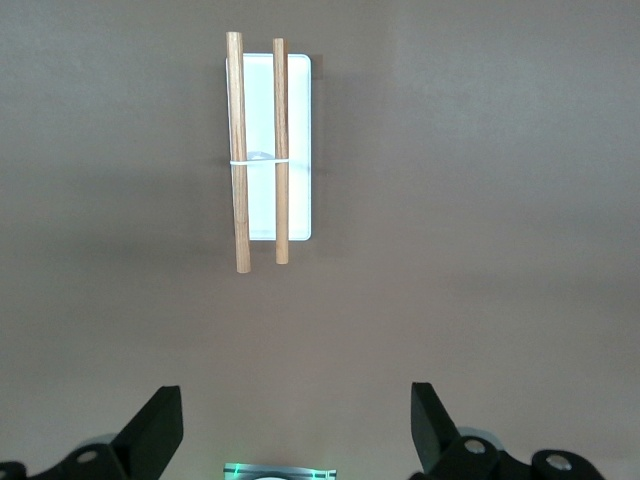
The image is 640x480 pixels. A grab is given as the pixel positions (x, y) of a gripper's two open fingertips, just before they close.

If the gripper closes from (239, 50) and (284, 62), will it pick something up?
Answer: No

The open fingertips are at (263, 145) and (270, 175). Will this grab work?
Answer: Yes

